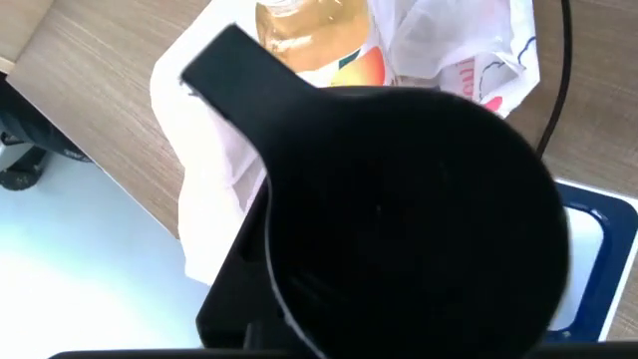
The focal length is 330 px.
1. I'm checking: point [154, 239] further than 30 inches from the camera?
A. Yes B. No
A. Yes
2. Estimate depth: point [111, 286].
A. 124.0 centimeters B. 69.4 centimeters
A. 124.0 centimeters
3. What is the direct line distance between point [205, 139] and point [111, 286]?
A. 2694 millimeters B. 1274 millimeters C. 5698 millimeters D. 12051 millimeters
B. 1274 millimeters
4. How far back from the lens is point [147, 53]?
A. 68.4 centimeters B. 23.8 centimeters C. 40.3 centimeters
C. 40.3 centimeters
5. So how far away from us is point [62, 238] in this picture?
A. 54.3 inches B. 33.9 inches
A. 54.3 inches
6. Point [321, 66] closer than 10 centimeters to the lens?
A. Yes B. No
B. No
